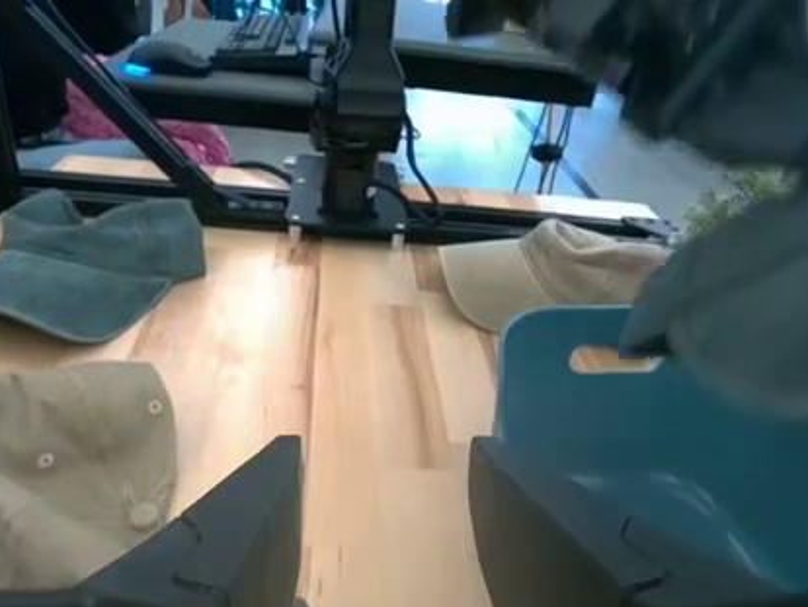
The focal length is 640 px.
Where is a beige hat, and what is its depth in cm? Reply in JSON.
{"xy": [561, 266], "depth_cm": 53.5}
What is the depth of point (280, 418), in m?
0.424
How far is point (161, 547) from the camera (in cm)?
6.6
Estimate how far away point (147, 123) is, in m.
0.627
